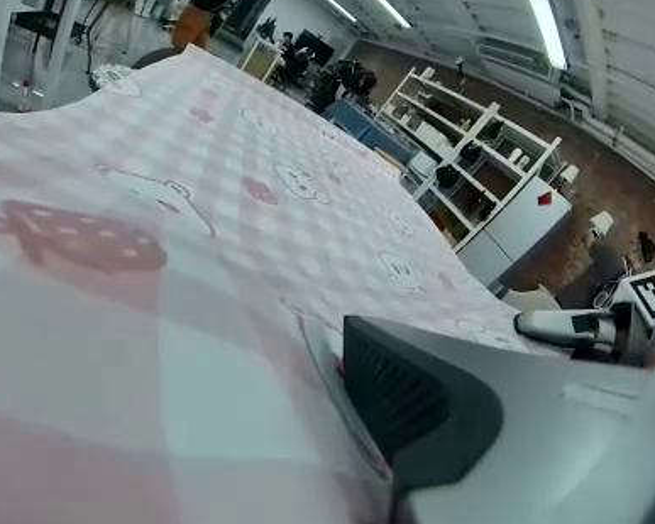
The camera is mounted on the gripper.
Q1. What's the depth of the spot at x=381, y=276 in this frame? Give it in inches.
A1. 11.1 inches

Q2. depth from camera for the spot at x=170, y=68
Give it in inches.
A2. 11.2 inches

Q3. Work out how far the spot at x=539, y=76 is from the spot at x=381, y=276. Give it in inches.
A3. 147.1 inches

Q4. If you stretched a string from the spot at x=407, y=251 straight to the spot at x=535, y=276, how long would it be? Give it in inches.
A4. 122.2 inches

